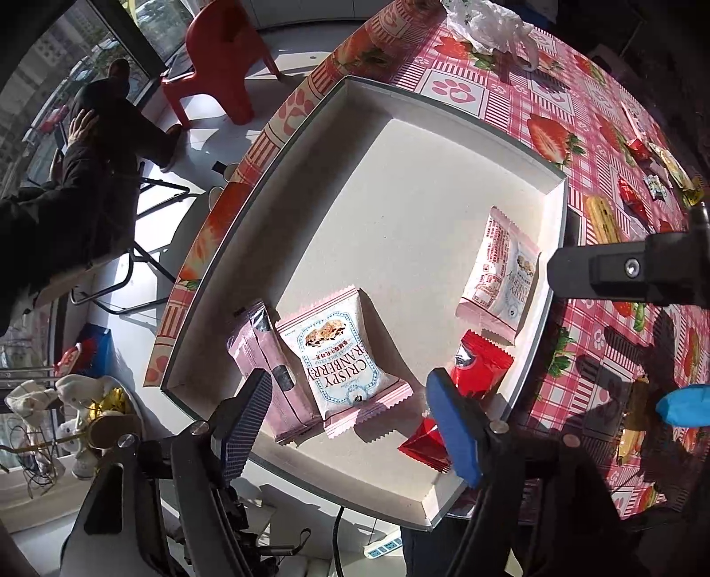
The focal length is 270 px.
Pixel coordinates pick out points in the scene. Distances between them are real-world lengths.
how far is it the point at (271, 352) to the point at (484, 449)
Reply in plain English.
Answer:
In the real scene, the point at (271, 352) and the point at (484, 449) are separated by 13.2 centimetres, point to point.
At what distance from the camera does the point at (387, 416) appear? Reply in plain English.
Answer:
The estimated depth of the point at (387, 416) from the camera is 16.5 centimetres.
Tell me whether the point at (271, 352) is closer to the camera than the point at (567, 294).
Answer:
Nope.
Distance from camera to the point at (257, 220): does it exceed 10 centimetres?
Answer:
Yep.
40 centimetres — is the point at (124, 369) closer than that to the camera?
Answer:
Nope.
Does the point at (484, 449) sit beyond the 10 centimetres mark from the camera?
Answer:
Nope.
